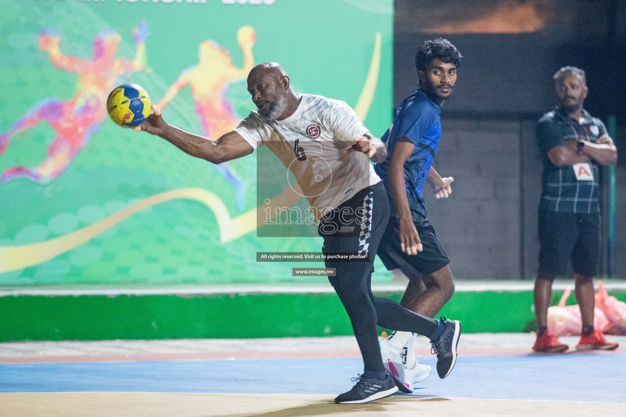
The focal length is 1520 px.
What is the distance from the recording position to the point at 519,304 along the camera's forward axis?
14562 mm

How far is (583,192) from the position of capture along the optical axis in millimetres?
11797

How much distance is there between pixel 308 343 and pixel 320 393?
507cm

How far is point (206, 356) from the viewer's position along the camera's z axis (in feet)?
38.0

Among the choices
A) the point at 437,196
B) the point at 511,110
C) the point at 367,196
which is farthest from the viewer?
the point at 511,110

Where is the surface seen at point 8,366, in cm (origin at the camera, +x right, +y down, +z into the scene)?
(-208, 108, 1037)

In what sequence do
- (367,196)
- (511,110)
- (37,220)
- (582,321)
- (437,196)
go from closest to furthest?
(367,196) → (437,196) → (582,321) → (37,220) → (511,110)

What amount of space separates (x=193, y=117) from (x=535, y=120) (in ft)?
16.5

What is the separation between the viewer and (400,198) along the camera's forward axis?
784cm

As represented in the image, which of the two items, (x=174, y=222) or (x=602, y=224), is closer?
(x=174, y=222)

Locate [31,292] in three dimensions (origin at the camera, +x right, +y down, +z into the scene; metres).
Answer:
(-2.50, 0.75, 13.48)

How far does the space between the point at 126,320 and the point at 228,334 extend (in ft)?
3.12

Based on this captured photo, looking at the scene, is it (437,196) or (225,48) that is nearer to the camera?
(437,196)

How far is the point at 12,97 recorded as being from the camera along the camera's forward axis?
52.7ft

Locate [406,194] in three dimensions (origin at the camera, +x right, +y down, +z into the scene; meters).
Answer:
(0.50, -0.08, 8.16)

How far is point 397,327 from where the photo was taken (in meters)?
7.96

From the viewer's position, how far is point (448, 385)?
8625 mm

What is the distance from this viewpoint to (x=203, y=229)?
53.7 ft

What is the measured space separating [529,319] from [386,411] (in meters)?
7.80

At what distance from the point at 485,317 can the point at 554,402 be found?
7149 mm

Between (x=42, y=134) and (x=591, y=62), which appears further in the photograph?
(x=591, y=62)

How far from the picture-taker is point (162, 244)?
53.3 ft

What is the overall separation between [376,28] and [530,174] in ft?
10.9
